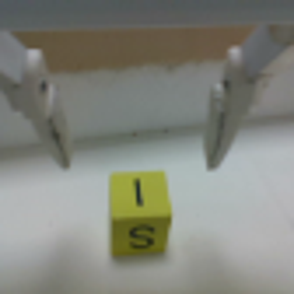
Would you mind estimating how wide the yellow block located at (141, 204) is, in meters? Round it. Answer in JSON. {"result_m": 0.03}
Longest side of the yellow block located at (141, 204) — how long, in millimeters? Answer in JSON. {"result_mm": 43}
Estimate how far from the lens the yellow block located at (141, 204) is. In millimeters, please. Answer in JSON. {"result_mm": 201}
